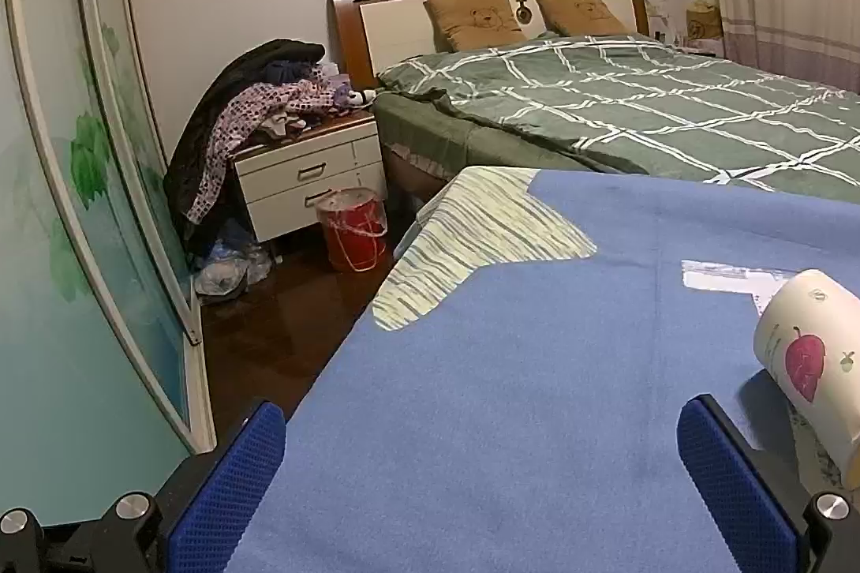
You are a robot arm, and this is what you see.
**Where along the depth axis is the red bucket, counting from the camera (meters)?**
about 1.75 metres

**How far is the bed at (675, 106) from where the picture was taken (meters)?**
about 1.36 metres

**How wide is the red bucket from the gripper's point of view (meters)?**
about 0.24 metres

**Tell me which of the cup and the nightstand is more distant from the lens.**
the nightstand

